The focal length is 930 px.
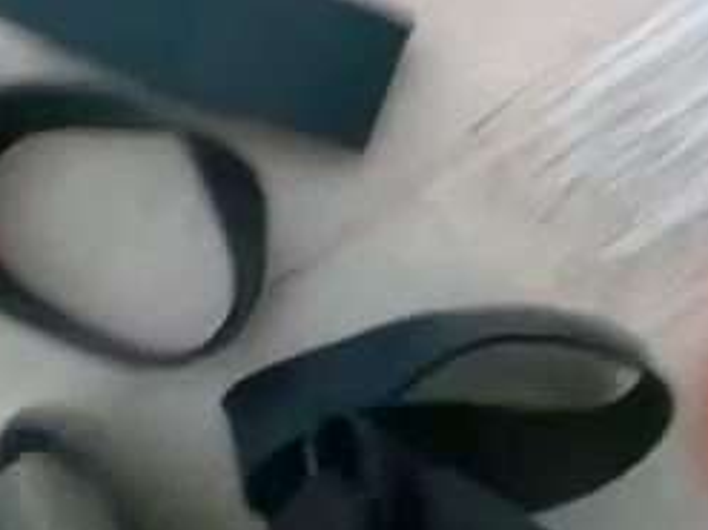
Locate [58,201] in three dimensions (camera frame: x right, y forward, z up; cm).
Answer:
(-4.4, 13.6, 0.9)

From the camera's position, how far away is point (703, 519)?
0.127 metres

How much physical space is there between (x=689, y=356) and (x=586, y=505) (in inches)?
0.98

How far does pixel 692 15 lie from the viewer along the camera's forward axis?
0.436 feet

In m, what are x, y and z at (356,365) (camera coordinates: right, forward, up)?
(0.000, 0.121, -0.013)

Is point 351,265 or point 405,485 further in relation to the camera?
point 351,265

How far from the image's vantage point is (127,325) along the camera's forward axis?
0.134 metres

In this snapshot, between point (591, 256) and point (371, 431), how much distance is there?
42 millimetres

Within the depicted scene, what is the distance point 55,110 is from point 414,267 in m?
0.056

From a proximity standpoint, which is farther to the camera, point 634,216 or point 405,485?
point 634,216

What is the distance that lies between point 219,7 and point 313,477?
6.2cm

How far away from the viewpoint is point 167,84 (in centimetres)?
12.4

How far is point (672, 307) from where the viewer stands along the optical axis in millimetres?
130

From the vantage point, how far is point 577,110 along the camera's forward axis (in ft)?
0.435

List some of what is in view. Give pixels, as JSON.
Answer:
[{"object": "black looped rubber bands", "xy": [81, 227]}]

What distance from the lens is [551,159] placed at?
132mm

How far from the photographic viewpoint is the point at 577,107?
0.435 ft
